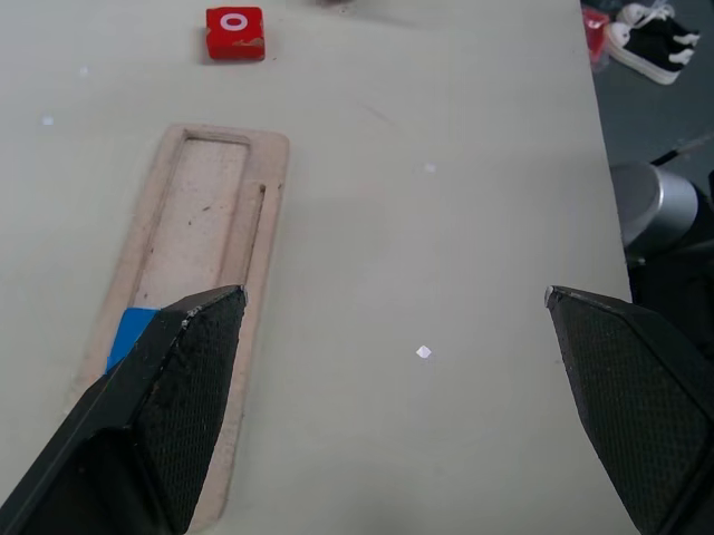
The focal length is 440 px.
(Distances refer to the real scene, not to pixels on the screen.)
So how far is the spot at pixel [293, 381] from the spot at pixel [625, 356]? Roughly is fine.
About 10 cm.
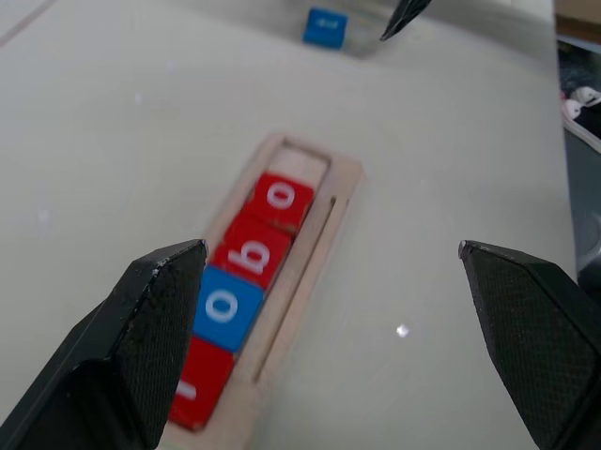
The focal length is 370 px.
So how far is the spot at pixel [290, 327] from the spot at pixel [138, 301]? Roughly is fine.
About 10 cm.
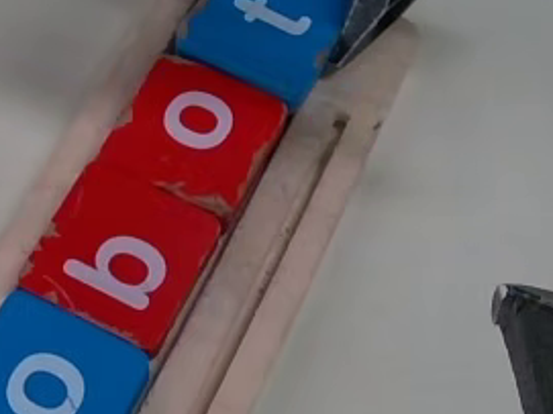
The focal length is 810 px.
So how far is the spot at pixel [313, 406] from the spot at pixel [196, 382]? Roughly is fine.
About 2 cm.
